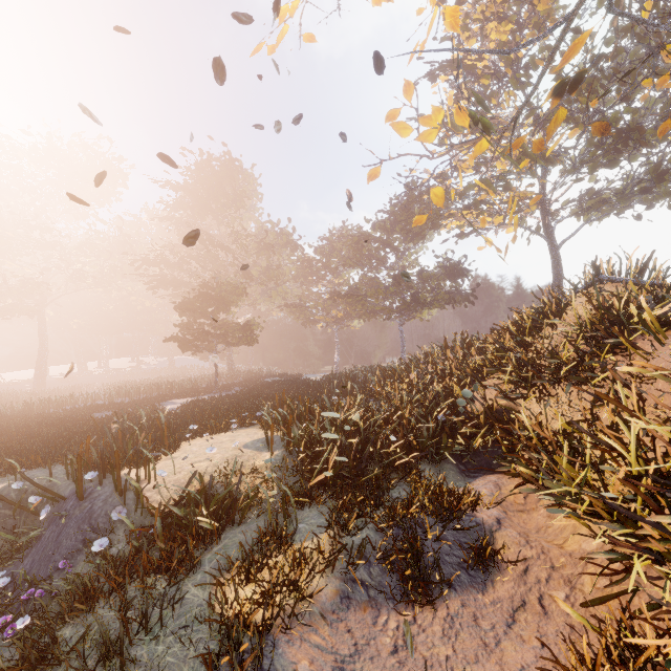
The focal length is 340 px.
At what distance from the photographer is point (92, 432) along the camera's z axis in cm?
1325

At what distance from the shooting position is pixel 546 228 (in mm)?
28828

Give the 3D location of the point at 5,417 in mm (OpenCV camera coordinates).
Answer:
(-21668, 5408, 22047)

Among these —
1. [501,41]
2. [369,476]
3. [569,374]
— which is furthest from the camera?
[501,41]

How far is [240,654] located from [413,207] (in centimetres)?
3763

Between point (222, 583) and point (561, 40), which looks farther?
point (561, 40)

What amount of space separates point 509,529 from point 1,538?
1004 cm

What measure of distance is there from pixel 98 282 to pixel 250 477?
175 feet

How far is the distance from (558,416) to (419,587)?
4656 mm

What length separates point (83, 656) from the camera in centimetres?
377

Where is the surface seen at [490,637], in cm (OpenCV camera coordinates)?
(197, 385, 427)

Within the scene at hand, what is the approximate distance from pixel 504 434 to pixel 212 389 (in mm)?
23251

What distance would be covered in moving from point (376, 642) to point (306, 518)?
8.53 ft

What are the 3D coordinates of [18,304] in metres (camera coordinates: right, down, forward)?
(-41.00, -4.00, 43.38)

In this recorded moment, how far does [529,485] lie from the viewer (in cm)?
724

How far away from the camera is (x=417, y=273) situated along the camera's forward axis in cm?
3192

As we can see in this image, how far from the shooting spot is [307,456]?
8.40 metres

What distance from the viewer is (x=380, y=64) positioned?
593 centimetres

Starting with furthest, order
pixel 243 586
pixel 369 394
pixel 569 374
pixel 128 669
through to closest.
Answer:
pixel 369 394 > pixel 569 374 > pixel 243 586 > pixel 128 669

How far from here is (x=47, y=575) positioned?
5613 mm

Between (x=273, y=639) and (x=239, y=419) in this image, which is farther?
(x=239, y=419)

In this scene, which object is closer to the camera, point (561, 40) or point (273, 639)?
point (273, 639)

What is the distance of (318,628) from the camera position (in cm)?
432
